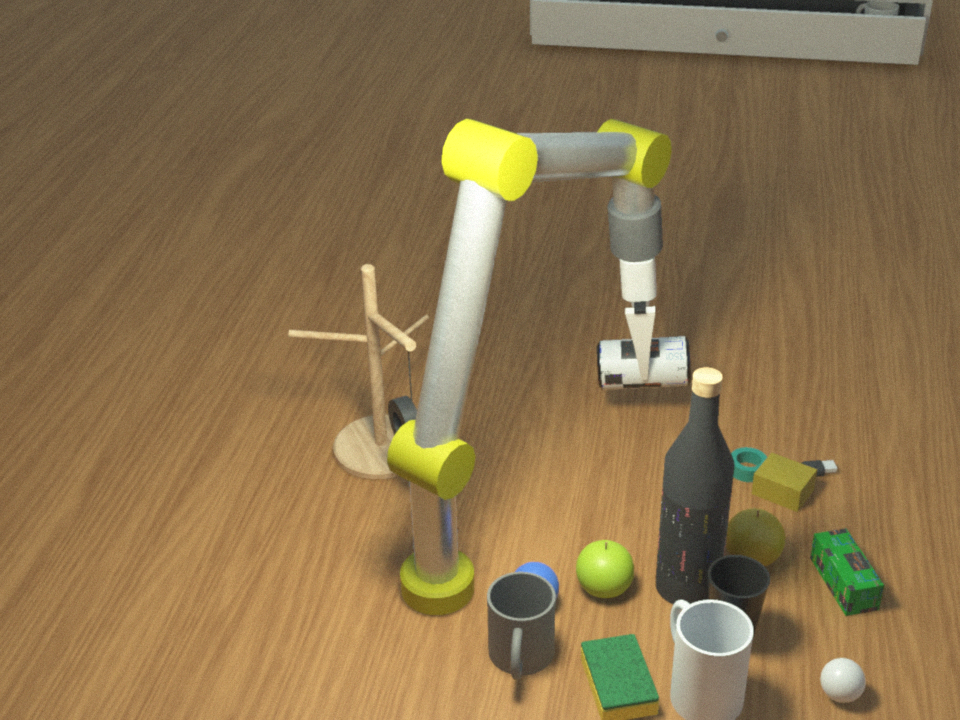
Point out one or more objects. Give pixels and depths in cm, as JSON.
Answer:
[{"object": "sponge", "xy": [619, 678], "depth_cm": 140.9}, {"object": "mug", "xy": [521, 636], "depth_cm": 140.0}]

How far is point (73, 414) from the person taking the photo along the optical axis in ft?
6.099

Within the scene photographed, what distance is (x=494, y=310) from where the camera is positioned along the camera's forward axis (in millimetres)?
2060

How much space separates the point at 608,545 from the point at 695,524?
119 millimetres

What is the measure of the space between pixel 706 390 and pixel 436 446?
29.0 centimetres

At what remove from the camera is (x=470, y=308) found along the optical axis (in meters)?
1.365

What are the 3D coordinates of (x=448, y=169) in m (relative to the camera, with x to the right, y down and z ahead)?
(-0.032, -0.191, 1.336)

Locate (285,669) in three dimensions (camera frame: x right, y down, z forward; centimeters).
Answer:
(-21.4, 34.1, 146.4)

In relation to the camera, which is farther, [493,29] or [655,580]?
[493,29]

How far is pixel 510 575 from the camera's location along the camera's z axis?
1.459 m

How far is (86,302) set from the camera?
2.103 metres

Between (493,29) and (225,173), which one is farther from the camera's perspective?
(493,29)

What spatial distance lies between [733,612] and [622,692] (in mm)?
143

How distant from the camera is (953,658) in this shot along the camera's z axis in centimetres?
145.8

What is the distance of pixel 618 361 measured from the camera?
5.756 ft

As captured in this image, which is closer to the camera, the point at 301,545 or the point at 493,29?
the point at 301,545

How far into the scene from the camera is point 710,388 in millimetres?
1379

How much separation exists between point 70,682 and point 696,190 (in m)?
1.404
